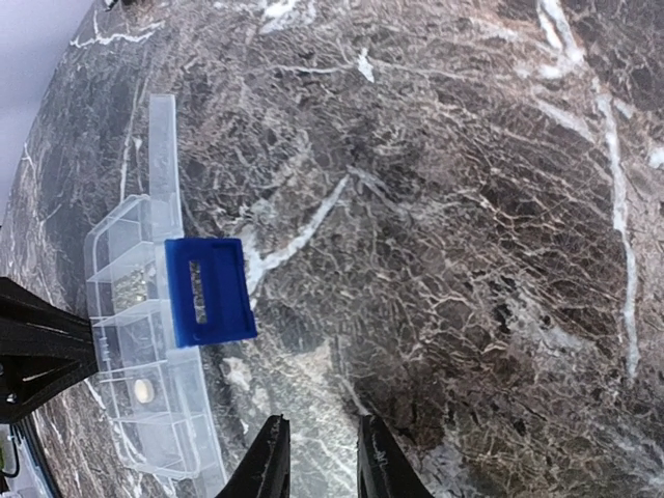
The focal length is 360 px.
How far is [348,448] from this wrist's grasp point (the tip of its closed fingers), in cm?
1.9

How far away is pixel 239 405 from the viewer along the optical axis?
0.13m

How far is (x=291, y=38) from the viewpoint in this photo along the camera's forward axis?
0.13 metres

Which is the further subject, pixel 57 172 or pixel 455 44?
pixel 57 172

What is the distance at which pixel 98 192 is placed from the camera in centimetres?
20.6

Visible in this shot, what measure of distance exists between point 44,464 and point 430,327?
1.454 feet

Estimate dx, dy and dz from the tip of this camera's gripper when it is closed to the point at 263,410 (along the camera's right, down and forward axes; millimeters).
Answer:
(-22, 8, 29)

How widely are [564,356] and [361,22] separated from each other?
0.13m

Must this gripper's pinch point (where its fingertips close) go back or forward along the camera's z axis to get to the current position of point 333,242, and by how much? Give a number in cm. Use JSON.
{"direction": "forward", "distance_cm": 2.1}

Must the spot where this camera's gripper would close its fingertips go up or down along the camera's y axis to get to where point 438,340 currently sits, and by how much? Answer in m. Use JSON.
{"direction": "up", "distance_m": 0.026}

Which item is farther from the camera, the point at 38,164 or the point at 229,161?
the point at 38,164

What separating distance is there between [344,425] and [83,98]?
333 millimetres

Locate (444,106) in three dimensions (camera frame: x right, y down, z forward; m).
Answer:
(0.038, -0.044, 0.099)

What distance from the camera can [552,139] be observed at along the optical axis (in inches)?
3.26

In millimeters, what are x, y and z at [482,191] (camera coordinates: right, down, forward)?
(45, -16, 92)

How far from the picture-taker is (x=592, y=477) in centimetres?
6.6

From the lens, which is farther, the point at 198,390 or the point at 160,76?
the point at 160,76

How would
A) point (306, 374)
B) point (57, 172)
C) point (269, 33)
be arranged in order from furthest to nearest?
point (57, 172) → point (269, 33) → point (306, 374)

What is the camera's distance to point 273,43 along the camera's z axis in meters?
0.14

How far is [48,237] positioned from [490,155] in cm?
34.2

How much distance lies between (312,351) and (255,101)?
0.10 meters

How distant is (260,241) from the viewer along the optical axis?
0.13 meters

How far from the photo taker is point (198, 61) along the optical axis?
16.4 centimetres

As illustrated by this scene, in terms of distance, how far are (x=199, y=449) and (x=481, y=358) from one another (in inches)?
4.48

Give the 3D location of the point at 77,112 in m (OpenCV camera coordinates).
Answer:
(-0.224, -0.126, 0.256)

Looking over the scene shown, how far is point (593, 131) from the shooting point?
76mm

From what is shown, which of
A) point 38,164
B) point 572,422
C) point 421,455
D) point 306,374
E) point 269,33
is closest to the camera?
point 572,422
